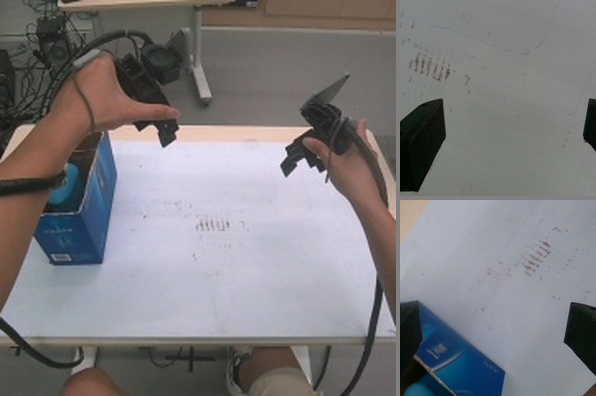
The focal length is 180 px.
Less than 30 inches between the lens and the box at (465, 359)? (Y/N)
Y

distance point (414, 290) and the box at (465, 359)
Measure in inches. Round it.
8 inches

How far does the camera sit from point (556, 220) in inches? Round it.
15 inches

What's the distance from my viewpoint to point (574, 258) in inches? Round it.
15 inches

is point (457, 248) closer than 7 inches to the camera
(Y/N)
N

